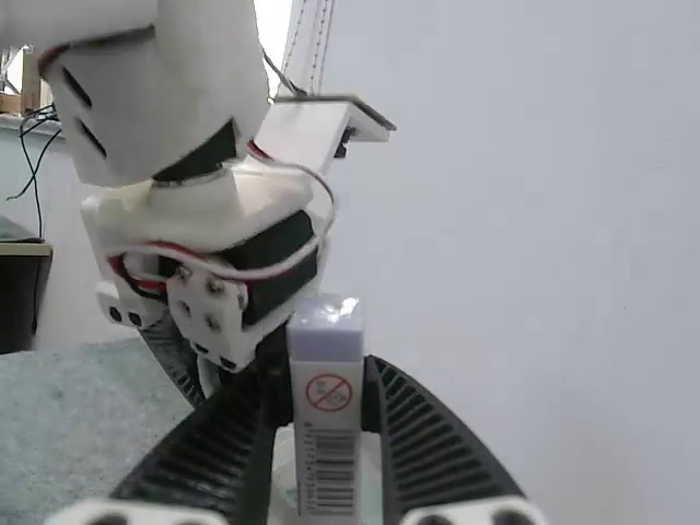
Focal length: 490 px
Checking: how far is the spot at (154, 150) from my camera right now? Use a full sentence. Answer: The spot at (154, 150) lies at roughly 118mm from the camera.
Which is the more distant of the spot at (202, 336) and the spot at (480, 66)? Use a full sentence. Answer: Comparing the spot at (480, 66) and the spot at (202, 336), the more distant object is the spot at (480, 66).
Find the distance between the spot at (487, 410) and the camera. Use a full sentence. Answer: Along the camera's viewing axis, the spot at (487, 410) is 464mm out.
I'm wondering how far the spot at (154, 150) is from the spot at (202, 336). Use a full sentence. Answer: The actual distance between the spot at (202, 336) and the spot at (154, 150) is close to 52mm.
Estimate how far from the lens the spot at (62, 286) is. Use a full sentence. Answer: The spot at (62, 286) lies at roughly 1058mm from the camera.
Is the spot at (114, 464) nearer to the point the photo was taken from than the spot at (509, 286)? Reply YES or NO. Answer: YES
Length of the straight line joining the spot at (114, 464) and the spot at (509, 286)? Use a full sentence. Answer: distance from the spot at (114, 464) to the spot at (509, 286) is roughly 357mm
